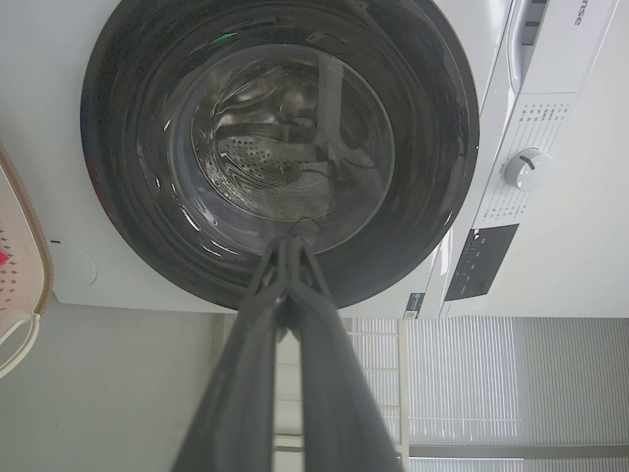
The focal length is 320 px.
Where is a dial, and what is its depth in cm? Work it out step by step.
Pixel: (528, 171)
Edges: (516, 188), (540, 151)
Span in the image = sqrt((540 - 516)**2 + (188 - 151)**2) = 44 px
Actual span ~ 5.7 cm
Distance = focal length * actual span / span in the image = 320 * 5.7 / 44 = 41.5 cm
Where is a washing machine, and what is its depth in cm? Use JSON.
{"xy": [217, 125], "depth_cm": 45.9}
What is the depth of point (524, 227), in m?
0.493
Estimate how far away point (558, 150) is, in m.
0.420
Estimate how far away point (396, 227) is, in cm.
45.5
